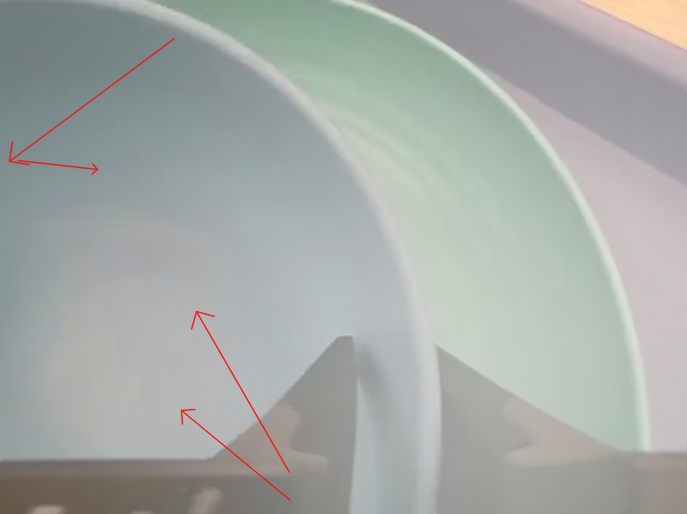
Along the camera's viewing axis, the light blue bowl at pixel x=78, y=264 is 13.0 centimetres out.
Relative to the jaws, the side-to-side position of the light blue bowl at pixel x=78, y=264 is 8.0 centimetres to the left.
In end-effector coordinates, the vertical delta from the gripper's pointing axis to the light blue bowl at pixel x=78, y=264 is 1.2 centimetres up.
